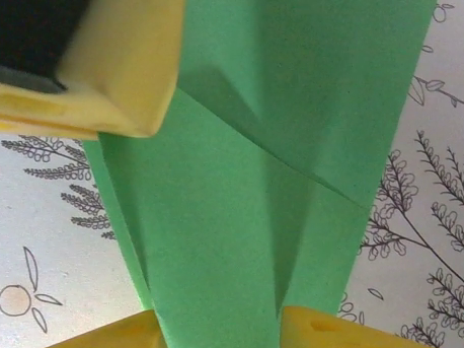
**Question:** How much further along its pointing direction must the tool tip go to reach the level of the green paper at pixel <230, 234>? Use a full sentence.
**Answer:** Measured along the approach axis, the fingertips are short of the green paper at pixel <230, 234> by 0.01 meters.

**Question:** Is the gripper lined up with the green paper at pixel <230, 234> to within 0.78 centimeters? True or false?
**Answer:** False.

